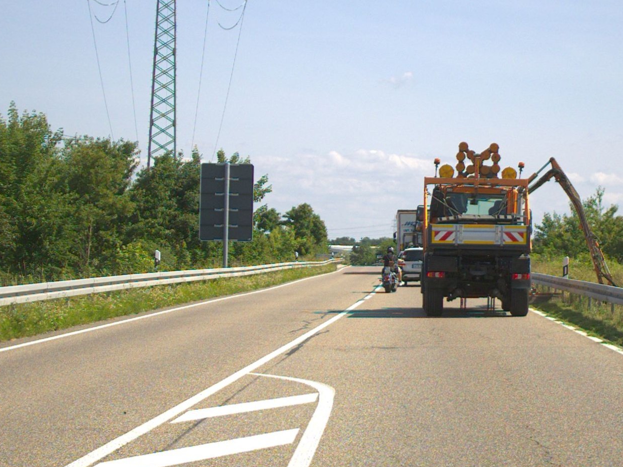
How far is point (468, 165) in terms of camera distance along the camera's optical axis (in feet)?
127

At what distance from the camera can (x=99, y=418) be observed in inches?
586

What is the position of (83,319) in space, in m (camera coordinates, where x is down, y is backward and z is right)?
(1.50, -30.16, -4.00)

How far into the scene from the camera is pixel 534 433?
45.0ft

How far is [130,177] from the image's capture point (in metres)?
70.9

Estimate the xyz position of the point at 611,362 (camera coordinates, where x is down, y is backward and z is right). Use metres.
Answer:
(1.64, -21.95, 3.85)

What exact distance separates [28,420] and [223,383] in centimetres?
421

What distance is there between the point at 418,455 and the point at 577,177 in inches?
1195

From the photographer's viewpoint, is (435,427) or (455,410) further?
(455,410)

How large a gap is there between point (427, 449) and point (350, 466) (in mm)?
1140

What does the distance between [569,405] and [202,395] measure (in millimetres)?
3638

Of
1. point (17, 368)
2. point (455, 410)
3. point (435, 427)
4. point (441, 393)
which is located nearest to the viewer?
point (435, 427)

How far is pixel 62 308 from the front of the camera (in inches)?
1110

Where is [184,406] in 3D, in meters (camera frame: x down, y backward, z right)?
(1.60, -15.93, -1.18)

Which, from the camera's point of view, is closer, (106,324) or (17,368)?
(17,368)

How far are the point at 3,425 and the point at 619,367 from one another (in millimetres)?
9454

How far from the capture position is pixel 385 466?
11730mm

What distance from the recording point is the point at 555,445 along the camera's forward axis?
42.4ft

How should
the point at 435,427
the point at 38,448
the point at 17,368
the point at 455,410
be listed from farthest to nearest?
the point at 17,368
the point at 455,410
the point at 435,427
the point at 38,448

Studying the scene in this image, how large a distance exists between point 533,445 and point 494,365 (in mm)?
8516

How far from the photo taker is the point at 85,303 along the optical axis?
30.8 metres

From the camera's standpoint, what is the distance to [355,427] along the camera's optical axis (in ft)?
46.3

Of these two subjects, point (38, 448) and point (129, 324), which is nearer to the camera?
point (38, 448)
